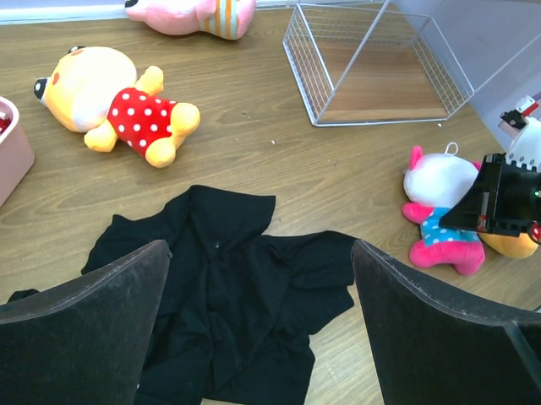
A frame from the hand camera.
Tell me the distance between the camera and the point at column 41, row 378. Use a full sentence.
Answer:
The z-distance from the camera to the point at column 41, row 378 is 70 mm.
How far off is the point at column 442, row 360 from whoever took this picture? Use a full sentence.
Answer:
The point at column 442, row 360 lies at roughly 72 mm from the camera.
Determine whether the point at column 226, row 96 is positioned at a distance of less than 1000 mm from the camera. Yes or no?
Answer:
yes
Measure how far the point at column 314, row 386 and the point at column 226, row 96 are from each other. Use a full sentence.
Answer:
As the crow flies, the point at column 314, row 386 to the point at column 226, row 96 is 438 mm.
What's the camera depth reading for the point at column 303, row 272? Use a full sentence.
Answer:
From the lens, the point at column 303, row 272 is about 436 mm away.
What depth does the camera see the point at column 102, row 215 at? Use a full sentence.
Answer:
The distance between the camera and the point at column 102, row 215 comes out to 407 mm.
